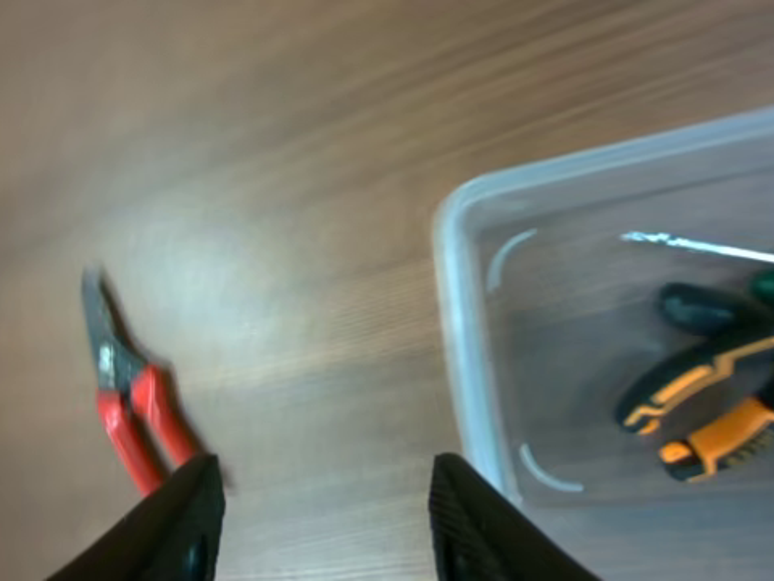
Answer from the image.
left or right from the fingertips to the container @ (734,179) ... right
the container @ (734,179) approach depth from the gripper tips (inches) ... 8
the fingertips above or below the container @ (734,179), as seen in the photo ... below
